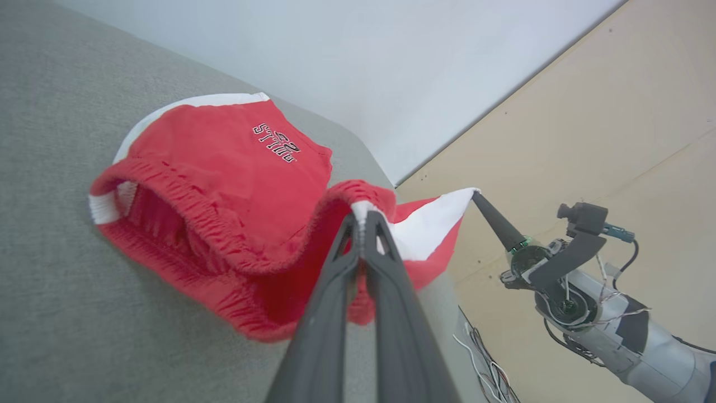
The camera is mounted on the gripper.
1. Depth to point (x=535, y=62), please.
It's 100.6 cm away.
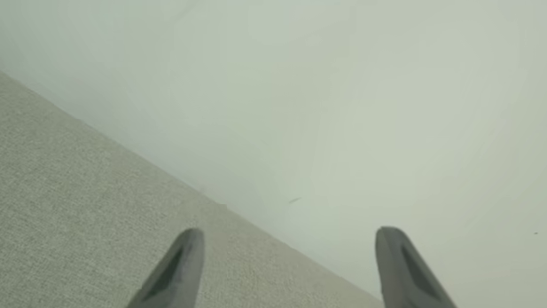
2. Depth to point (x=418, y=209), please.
It's 67.8 cm away.
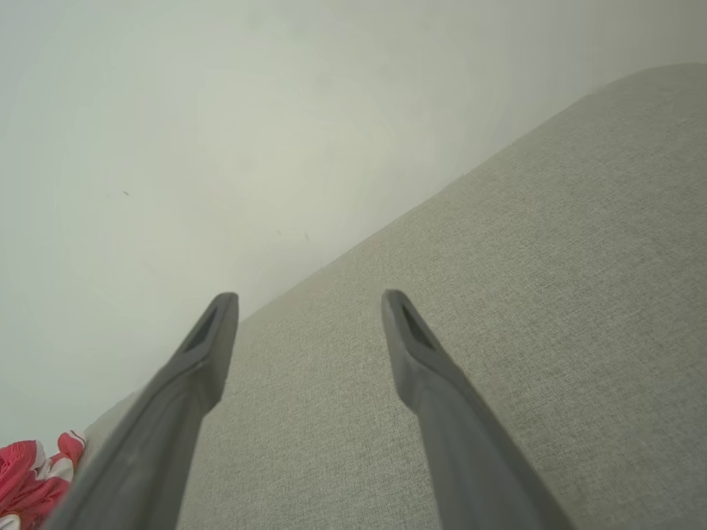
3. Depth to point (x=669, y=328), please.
It's 18.9 cm away.
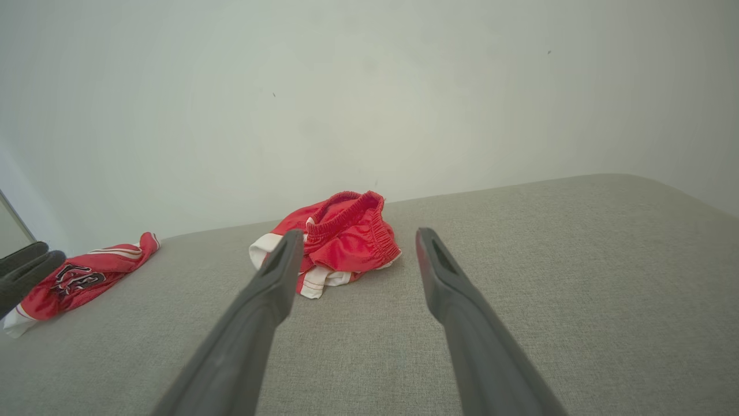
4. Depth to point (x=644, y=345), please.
It's 19.8 cm away.
